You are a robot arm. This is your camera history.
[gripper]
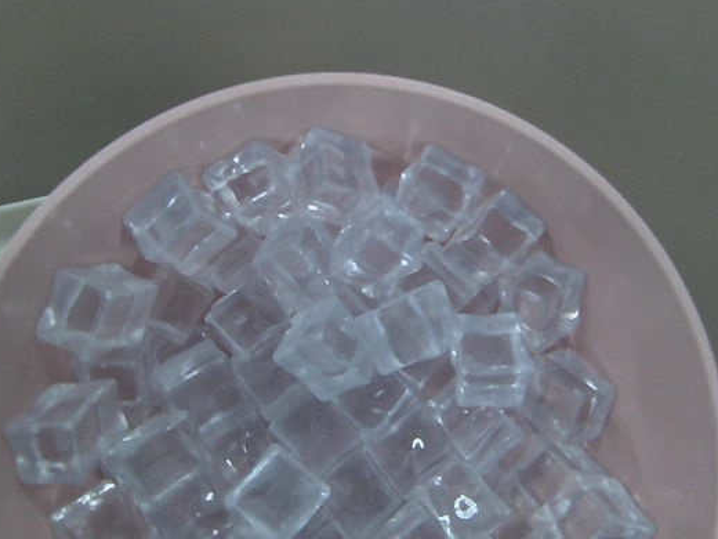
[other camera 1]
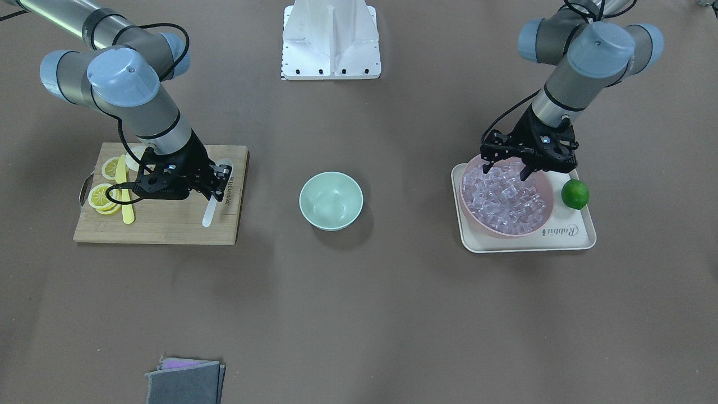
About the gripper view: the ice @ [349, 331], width 2.6 cm
